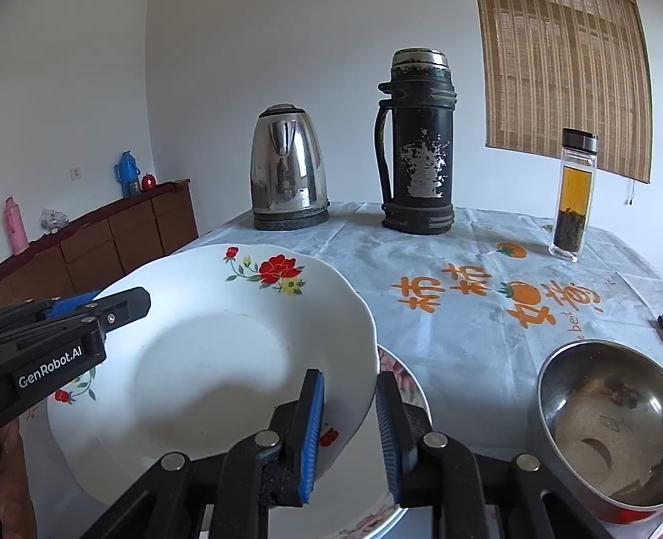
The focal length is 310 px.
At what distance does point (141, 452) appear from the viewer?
0.12 m

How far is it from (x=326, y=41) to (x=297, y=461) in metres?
2.04

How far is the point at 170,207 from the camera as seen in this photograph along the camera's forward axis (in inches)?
84.49

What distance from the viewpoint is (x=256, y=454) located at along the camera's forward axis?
68mm

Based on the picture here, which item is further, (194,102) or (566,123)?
(194,102)

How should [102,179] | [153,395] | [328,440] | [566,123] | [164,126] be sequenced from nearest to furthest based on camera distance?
[328,440] → [153,395] → [566,123] → [102,179] → [164,126]

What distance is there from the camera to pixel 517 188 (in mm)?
1537

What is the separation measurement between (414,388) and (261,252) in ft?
0.42

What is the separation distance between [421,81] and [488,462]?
514 millimetres

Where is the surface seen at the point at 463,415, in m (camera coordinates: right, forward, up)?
(0.091, 0.184, -0.100)

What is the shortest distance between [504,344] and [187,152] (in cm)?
256.4

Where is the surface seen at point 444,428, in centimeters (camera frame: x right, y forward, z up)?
(7.5, 17.7, -10.5)

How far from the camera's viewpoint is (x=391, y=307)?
1.044ft

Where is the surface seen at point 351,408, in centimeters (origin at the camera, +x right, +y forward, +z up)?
(0.8, 12.0, -5.8)

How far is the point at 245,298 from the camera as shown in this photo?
7.77 inches

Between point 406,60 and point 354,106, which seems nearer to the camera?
point 406,60

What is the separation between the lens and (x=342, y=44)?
4.917 ft

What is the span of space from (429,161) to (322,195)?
0.23 meters

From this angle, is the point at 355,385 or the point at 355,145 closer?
the point at 355,385

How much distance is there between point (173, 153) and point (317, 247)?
2.38 m

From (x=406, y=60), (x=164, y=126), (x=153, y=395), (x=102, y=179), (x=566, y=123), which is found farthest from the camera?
(x=164, y=126)

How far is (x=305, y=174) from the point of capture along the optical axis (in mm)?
584

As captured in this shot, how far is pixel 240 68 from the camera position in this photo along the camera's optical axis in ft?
5.76
